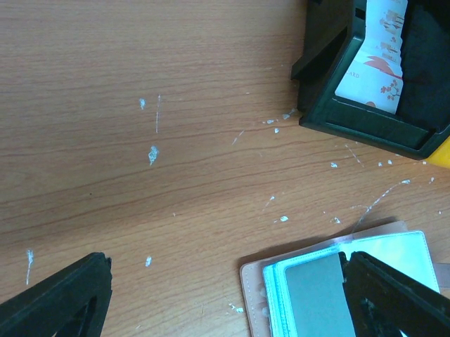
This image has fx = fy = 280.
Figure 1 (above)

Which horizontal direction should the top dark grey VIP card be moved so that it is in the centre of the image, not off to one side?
left

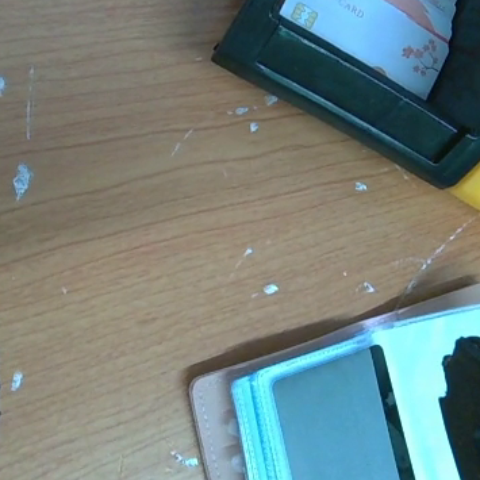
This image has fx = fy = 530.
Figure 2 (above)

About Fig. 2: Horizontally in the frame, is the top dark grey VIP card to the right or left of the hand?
right

